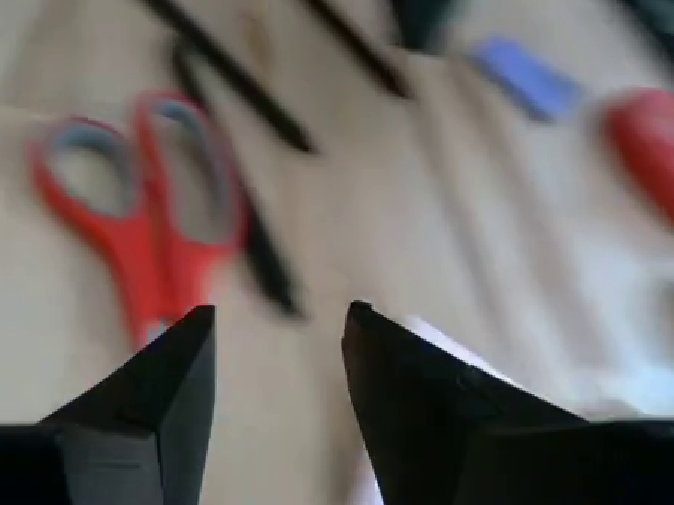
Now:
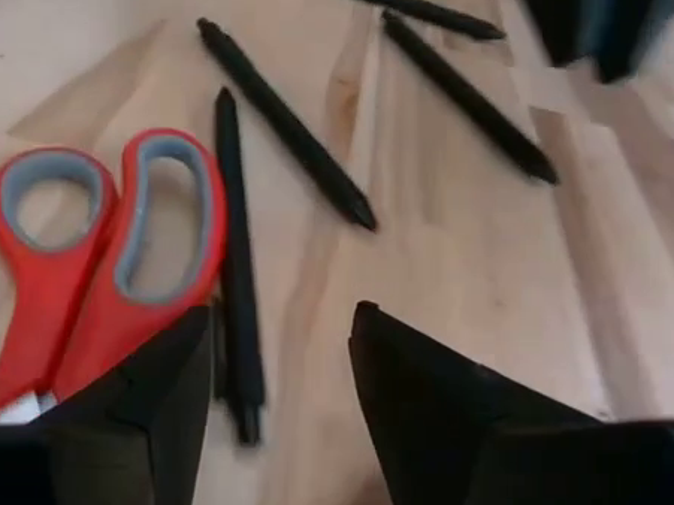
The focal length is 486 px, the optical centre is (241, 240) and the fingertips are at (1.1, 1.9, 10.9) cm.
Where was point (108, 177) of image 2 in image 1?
[125, 141]
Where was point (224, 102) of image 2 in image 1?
[176, 48]
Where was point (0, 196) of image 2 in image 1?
[52, 173]
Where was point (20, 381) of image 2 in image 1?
[149, 313]
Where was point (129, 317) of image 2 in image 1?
[199, 255]
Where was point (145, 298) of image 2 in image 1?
[201, 238]
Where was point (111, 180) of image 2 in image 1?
[129, 143]
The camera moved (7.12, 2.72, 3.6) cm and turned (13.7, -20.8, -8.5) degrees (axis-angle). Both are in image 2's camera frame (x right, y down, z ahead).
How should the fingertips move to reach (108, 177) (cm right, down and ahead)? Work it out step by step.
Same point in image 1: (125, 141)
Lens distortion: small
Without the rotation = (125, 141) rotated by (-13.7, 20.8, 8.5) degrees = (311, 258)
Parallax in x = 311 - 108 = 203 px
Pixels from centre = 311 - 241 = 70 px
Depth = (focal length * move right - pixels from centre * move ahead) / parallax = (486 * 7.12 - 70 * 3.6) / 203 = (3460.32 - 252) / 203 = 3208.32 / 203 = 15.8 cm
Right of the camera = (x - centre x) * depth / focal length = (108 - 241) * 15.8 / 486 = -4.3 cm
Down from the camera = (y - centre y) * depth / focal length = (177 - 240) * 15.8 / 486 = -2.0 cm
From the fingertips = (right, down, depth) - fingertips = (-4.3, -2.0, 15.8) - (1.1, 1.9, 10.9) = (-5.4, -3.9, 4.9) cm
Is that point where the fingertips would close? no
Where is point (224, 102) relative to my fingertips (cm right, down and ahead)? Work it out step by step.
Same point in image 1: (176, 48)
Lens distortion: small
Without the rotation = (176, 48) rotated by (-13.7, 20.8, 8.5) degrees = (374, 176)
Parallax in x = 374 - 224 = 150 px
Pixels from centre = 374 - 241 = 133 px
Depth = (focal length * move right - pixels from centre * move ahead) / parallax = (486 * 7.12 - 133 * 3.6) / 150 = (3460.32 - 478.8) / 150 = 2981.52 / 150 = 19.9 cm
Right of the camera = (x - centre x) * depth / focal length = (224 - 241) * 19.9 / 486 = -0.7 cm
Down from the camera = (y - centre y) * depth / focal length = (102 - 240) * 19.9 / 486 = -5.7 cm
From the fingertips = (right, down, depth) - fingertips = (-0.7, -5.7, 19.9) - (1.1, 1.9, 10.9) = (-1.8, -7.6, 9.0) cm
Is that point where the fingertips would close? no
